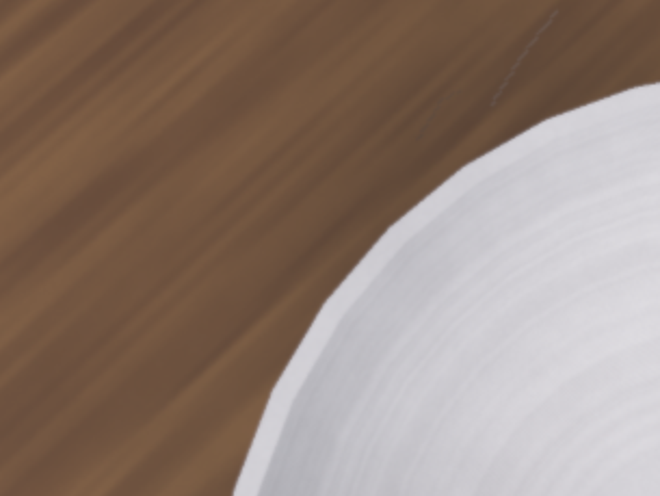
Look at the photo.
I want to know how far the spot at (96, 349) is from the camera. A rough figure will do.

20 cm

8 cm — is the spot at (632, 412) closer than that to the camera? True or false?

false

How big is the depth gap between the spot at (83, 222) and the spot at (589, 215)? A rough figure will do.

4 cm

